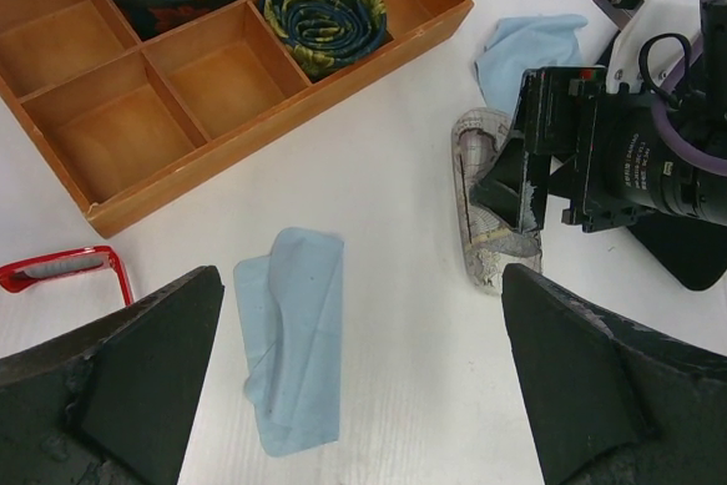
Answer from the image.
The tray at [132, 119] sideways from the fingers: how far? Roughly 0.167 metres left.
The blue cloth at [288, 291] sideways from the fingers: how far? Roughly 0.053 metres left.
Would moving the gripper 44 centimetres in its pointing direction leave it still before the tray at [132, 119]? Nope
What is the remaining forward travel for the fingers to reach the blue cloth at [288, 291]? 0.101 metres.
